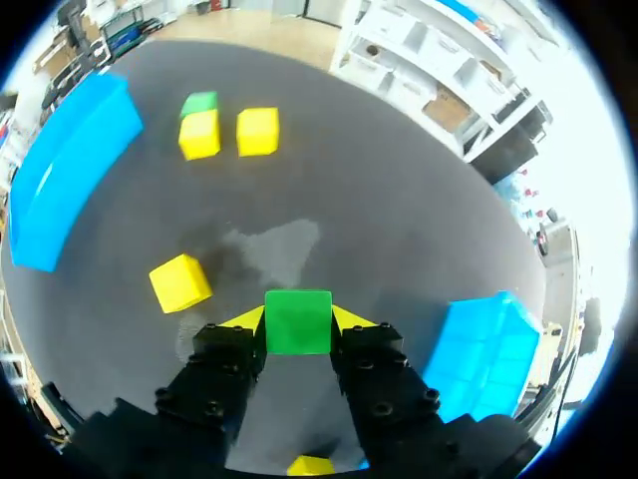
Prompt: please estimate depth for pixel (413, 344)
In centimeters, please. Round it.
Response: Approximately 15 centimeters.

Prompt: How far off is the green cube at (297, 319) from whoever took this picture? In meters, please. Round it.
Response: Close to 0.10 meters.

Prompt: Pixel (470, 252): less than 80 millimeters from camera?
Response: Nope

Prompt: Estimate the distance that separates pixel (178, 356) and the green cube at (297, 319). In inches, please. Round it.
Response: Just about 5 inches.

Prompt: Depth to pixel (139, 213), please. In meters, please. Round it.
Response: It's 0.15 meters away.

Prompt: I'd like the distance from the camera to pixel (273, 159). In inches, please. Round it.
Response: Looks like 7 inches.

